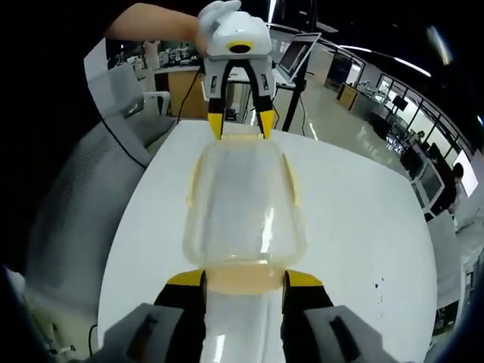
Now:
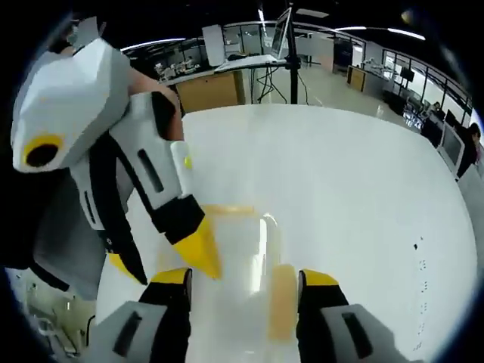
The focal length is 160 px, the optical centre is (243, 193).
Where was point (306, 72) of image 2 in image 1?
hidden
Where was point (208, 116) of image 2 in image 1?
[206, 130]
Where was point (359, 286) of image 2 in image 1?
hidden
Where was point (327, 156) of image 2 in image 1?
[319, 203]
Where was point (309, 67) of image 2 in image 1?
hidden
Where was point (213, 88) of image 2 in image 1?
hidden
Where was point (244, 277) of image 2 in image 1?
[249, 310]
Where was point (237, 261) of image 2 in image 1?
[243, 298]
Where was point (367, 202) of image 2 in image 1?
[345, 249]
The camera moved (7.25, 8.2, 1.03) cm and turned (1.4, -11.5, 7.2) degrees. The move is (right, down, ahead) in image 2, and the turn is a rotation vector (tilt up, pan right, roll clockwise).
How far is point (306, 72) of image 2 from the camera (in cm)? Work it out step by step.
Match in image 1: hidden, so can't triangulate
Estimated depth ≈ 372.8 cm
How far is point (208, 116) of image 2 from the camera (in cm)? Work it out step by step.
Match in image 1: (206, 130)
Lens distortion: too large to triangulate
Estimated depth ≈ 47.8 cm
